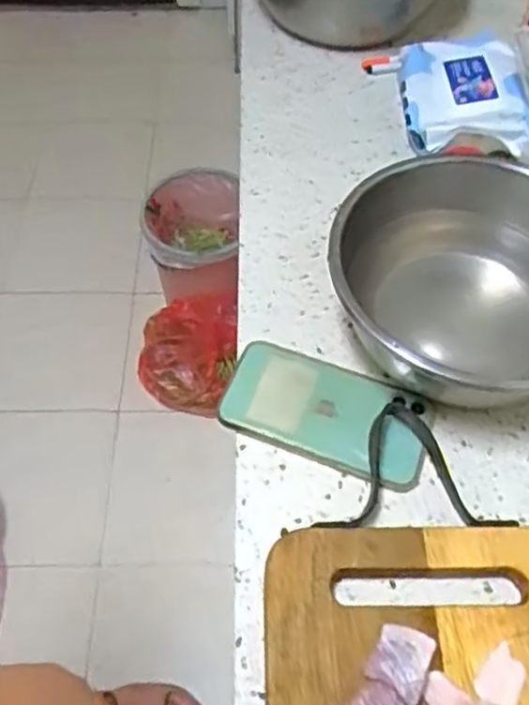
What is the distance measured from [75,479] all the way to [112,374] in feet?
0.72

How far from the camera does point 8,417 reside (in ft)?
4.58

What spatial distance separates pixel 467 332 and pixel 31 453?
1078mm

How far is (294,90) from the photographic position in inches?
29.61

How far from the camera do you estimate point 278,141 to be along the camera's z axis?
70.4 centimetres

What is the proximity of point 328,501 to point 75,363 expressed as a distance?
1.04m

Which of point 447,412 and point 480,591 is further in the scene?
point 447,412

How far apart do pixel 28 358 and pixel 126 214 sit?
0.48 metres

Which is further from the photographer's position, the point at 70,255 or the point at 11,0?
the point at 11,0

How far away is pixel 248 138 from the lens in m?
0.70

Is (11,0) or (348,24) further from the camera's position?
(11,0)

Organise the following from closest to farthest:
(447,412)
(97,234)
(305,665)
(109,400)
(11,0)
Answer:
1. (305,665)
2. (447,412)
3. (109,400)
4. (97,234)
5. (11,0)

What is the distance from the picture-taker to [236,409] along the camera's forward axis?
1.714 feet

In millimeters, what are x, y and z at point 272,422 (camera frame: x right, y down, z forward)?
(5, 50, 520)

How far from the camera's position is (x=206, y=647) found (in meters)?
1.39

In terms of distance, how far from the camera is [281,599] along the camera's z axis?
440 mm

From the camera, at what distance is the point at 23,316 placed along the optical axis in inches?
59.45

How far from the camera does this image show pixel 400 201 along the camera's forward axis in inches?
22.66

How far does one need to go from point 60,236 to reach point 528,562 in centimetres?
152.6

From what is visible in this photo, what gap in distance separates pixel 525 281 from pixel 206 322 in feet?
2.90

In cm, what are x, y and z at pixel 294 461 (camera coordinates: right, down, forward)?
(2.1, 7.7, 51.3)

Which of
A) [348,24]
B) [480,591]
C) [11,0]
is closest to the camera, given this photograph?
[480,591]

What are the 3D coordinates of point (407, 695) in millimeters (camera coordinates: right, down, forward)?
(77, 185, 401)
